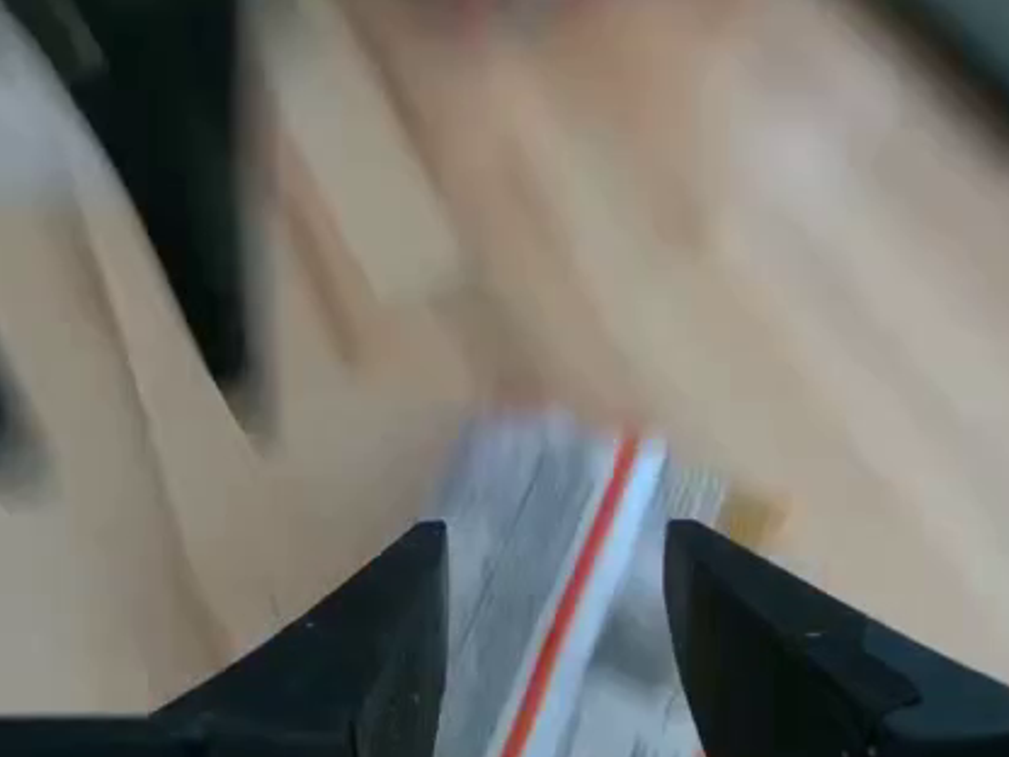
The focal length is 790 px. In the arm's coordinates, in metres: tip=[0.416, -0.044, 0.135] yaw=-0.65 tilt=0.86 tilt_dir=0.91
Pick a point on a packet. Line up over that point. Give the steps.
Packet: pixel (546, 607)
Spot straight below the gripper: (524, 692)
Error right in the picture ≈ 0.007 m
Error up in the picture ≈ 0.023 m
Picture right, in the arm's axes = (cos(yaw), sin(yaw)) = (cos(-0.65), sin(-0.65)) = (0.796, -0.605)
Picture up, in the arm's axes = (-sin(yaw), cos(yaw)) = (0.605, 0.796)
Move = error right * picture right + error up * picture up = 0.007 * (0.796, -0.605) + 0.023 * (0.605, 0.796) = (0.019, 0.014) m
Target = tip + move = (0.416, -0.044) + (0.019, 0.014) = (0.435, -0.030) m
Length of the move = sqrt(0.019^2 + 0.014^2) = 0.024 m
Already lined up (within 0.02 m)? 0.024 >= 0.02, so no
